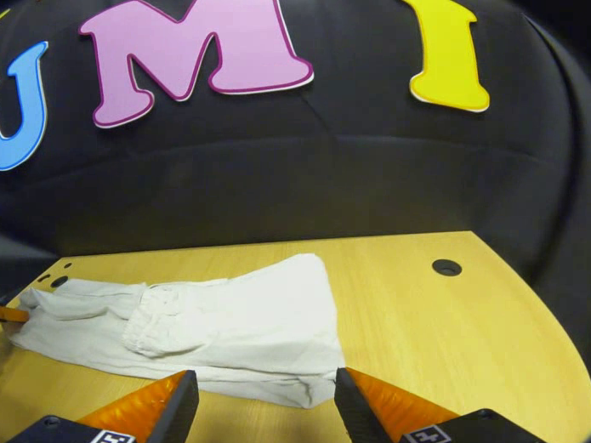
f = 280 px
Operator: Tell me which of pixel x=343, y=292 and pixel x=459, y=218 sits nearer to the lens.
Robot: pixel x=343, y=292
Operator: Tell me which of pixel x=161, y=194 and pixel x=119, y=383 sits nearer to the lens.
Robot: pixel x=119, y=383
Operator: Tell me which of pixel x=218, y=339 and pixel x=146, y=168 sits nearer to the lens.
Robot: pixel x=218, y=339
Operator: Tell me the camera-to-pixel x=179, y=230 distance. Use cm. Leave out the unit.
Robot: 52.9
